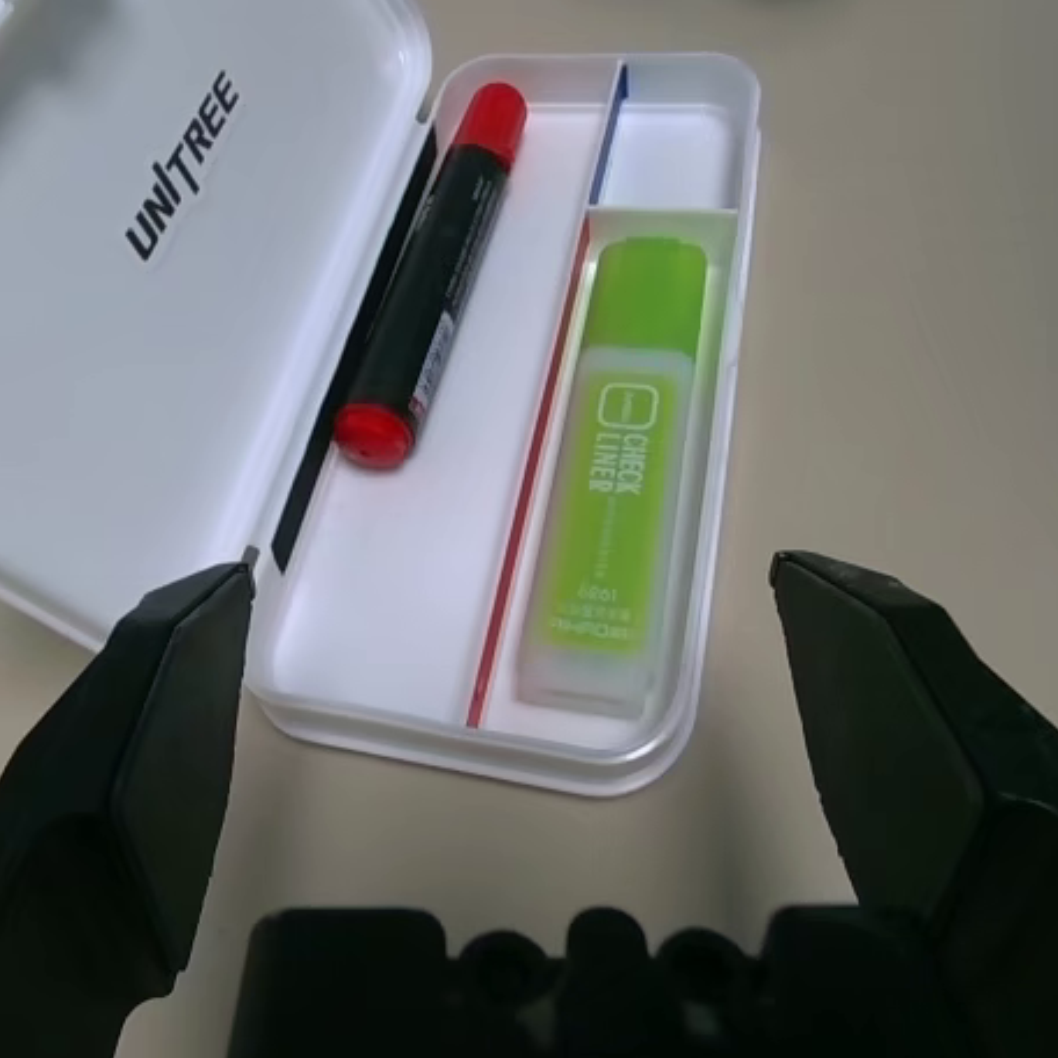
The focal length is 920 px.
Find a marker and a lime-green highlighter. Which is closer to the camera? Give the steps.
Marker: at (397, 379), depth ≈ 20.0 cm
Lime-green highlighter: at (592, 622), depth ≈ 16.8 cm
Comparison: 16.8 < 20.0
Closer to the camera: lime-green highlighter
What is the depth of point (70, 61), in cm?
16.8
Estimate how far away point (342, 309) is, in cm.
21.5
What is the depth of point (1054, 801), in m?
0.07
